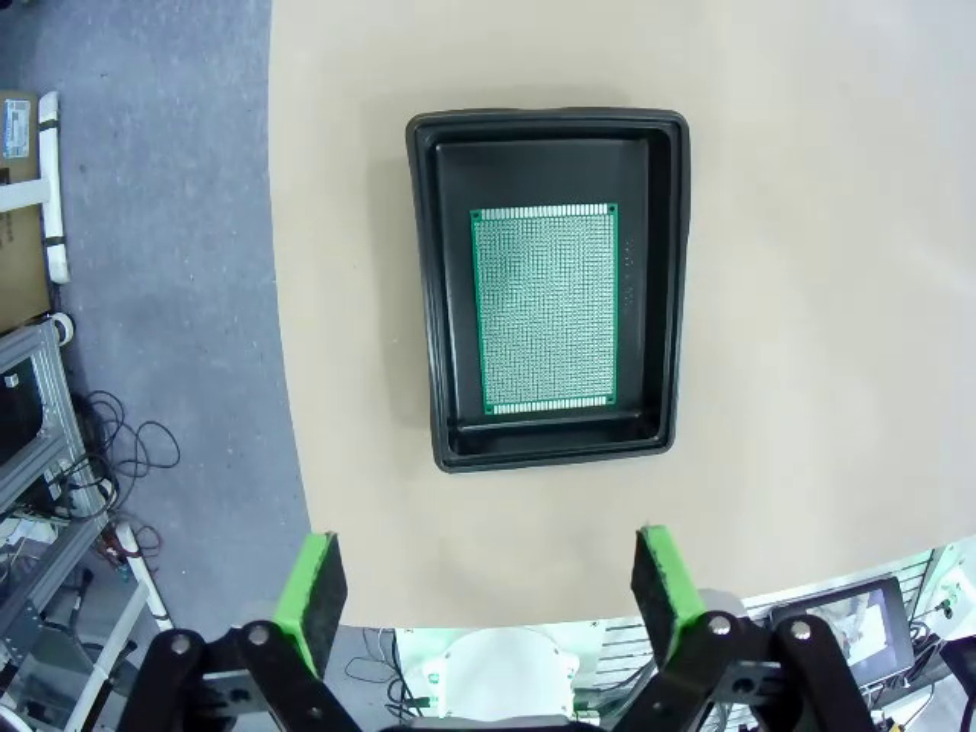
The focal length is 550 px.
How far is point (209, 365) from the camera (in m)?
1.21
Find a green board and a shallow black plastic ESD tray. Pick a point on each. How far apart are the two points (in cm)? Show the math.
Green board: at (543, 258), depth ≈ 29.1 cm
Shallow black plastic ESD tray: at (476, 159), depth ≈ 26.8 cm
Difference across the image ≈ 6.0 cm
Depth difference = 29.1 − 26.8 = 2.3 cm
Total distance = √(difference across the image² + depth difference²) = √(6.0² + 2.3²) = 6.4 cm
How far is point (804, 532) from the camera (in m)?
0.39
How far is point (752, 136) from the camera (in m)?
0.27
